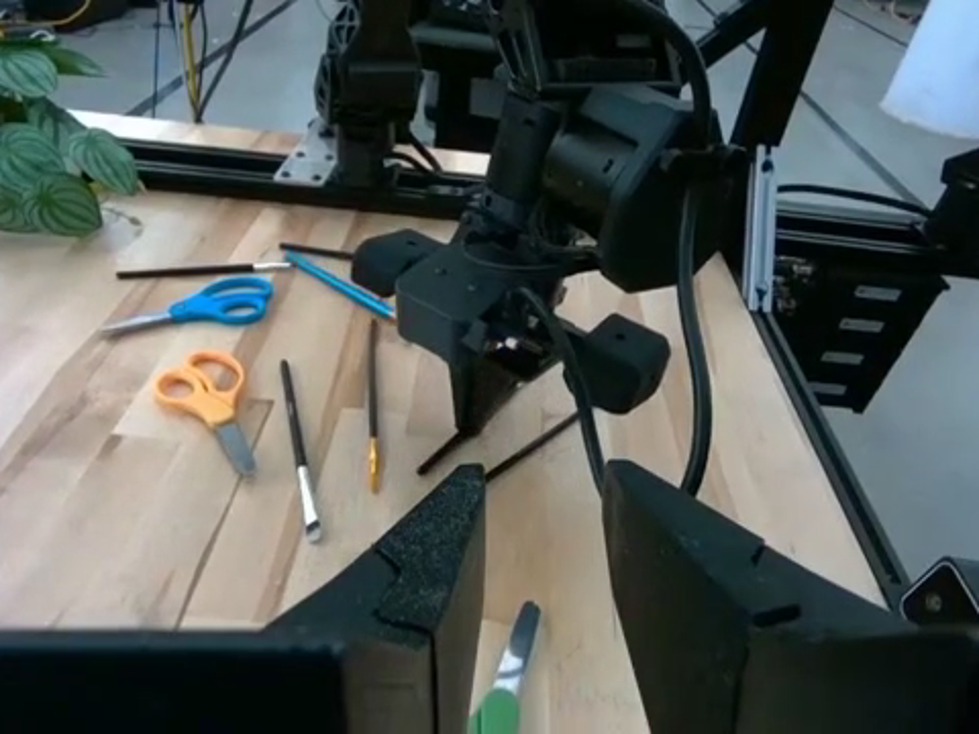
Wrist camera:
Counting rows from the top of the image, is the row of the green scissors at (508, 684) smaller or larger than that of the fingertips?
The row number is larger for the green scissors at (508, 684).

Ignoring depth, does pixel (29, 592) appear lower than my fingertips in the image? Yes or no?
Yes.

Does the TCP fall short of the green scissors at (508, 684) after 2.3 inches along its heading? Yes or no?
yes

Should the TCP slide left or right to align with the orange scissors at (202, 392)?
I'm going with left.

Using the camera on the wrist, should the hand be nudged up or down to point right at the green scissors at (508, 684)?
Nudge it down.

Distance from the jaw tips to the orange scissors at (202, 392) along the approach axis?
Roughly 11.6 inches.

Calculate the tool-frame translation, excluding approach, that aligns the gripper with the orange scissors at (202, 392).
The gripper should go 7.5 inches to the left and 3.9 inches down.

